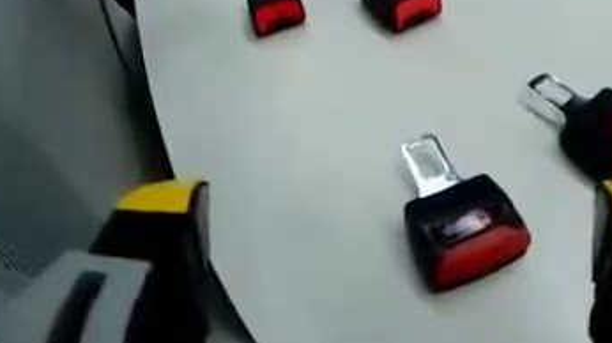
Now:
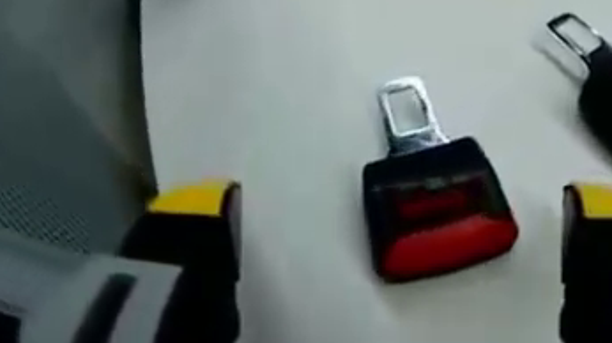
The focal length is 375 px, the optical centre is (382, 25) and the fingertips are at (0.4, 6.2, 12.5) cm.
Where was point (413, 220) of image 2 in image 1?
[453, 239]
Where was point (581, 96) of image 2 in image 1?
[560, 137]
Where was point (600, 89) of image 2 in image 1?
[575, 130]
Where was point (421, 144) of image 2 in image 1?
[444, 183]
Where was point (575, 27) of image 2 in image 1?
[551, 84]
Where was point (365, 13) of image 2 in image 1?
[372, 83]
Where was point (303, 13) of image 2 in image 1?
[317, 84]
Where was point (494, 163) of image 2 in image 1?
[506, 192]
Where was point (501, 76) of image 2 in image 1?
[495, 129]
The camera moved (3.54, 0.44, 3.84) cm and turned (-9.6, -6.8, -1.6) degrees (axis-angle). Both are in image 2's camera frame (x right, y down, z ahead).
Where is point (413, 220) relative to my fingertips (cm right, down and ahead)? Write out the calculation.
Match in image 1: (453, 239)
Lens distortion: too large to triangulate
Estimated depth ≈ 11.1 cm
Right of the camera ≈ 1.0 cm
Down from the camera ≈ 6.4 cm
Offset = (right, down, depth) − fingertips = (1.0, 6.4, 11.1) − (0.4, 6.2, 12.5) = (0.6, 0.2, -1.4) cm
Is that point where the fingertips would close? yes
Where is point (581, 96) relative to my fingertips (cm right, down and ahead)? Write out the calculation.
Match in image 1: (560, 137)
Lens distortion: too large to triangulate
Estimated depth ≈ 14.9 cm
Right of the camera ≈ 8.9 cm
Down from the camera ≈ 3.2 cm
Offset = (right, down, depth) − fingertips = (8.9, 3.2, 14.9) − (0.4, 6.2, 12.5) = (8.5, -3.0, 2.4) cm
Is that point where the fingertips would close? no
